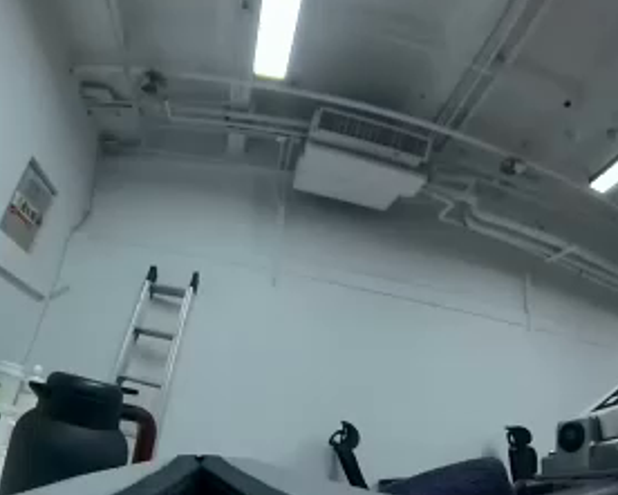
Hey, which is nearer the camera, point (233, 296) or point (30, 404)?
Point (30, 404)

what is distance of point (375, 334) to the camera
2.89 metres

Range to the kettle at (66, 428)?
0.24 metres

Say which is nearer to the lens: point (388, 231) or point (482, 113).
Point (482, 113)

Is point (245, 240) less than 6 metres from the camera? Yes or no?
Yes

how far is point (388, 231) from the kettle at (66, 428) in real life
3.32 metres

